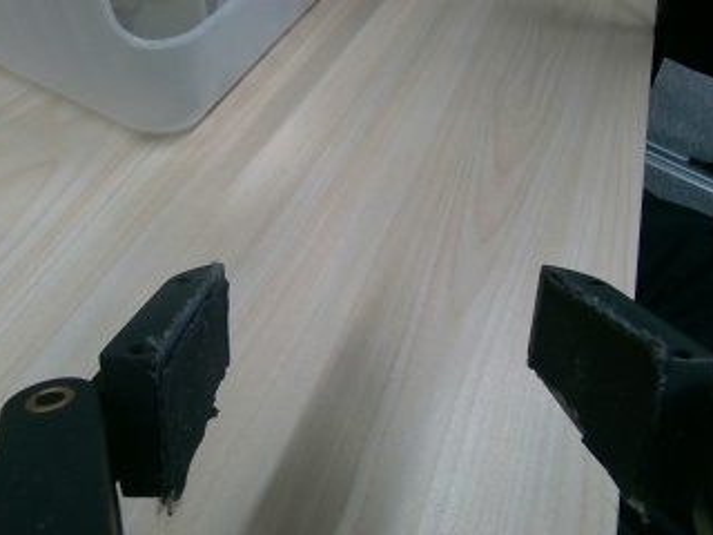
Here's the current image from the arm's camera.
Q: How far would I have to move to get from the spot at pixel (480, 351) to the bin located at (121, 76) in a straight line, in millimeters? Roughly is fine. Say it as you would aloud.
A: One hundred sixty-three millimetres
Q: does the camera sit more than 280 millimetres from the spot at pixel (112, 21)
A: No
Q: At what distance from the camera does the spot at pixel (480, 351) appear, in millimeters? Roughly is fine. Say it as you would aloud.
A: One hundred seventy-nine millimetres
